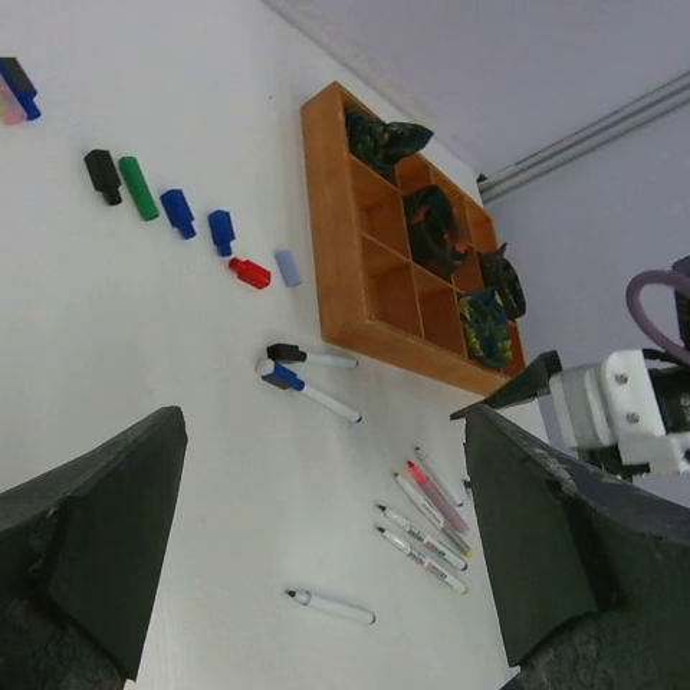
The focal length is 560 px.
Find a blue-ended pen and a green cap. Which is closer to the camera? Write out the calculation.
Blue-ended pen: pixel (282, 377), depth ≈ 40.4 cm
Green cap: pixel (128, 166), depth ≈ 36.0 cm
Comparison: 36.0 < 40.4
Answer: green cap
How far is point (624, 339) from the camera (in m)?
0.841
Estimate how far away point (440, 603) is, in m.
0.487
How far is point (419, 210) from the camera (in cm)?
56.0
